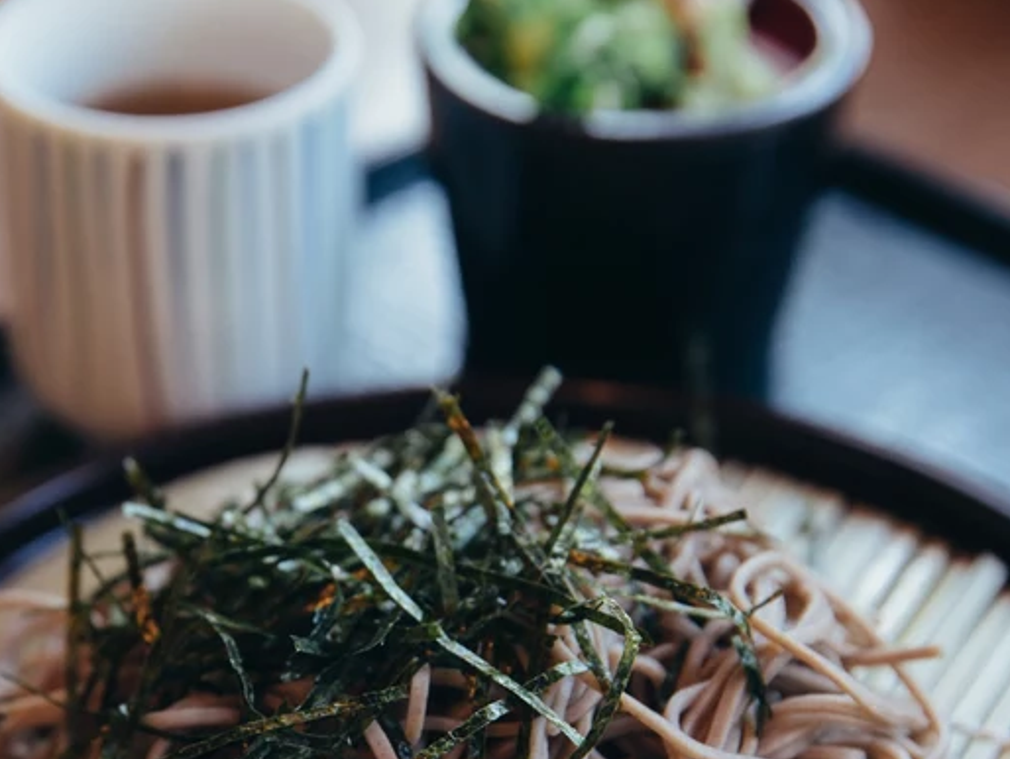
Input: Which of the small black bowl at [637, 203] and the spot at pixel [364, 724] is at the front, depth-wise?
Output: The spot at pixel [364, 724], it seems.
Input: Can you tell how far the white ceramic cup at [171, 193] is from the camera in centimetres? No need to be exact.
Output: 47 centimetres from the camera.
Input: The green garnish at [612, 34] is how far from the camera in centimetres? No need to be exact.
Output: Depth: 49 centimetres.
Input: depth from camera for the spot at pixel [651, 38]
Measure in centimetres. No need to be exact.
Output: The camera is 49 centimetres from the spot at pixel [651, 38].
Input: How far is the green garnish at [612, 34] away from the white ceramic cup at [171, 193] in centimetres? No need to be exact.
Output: 9 centimetres
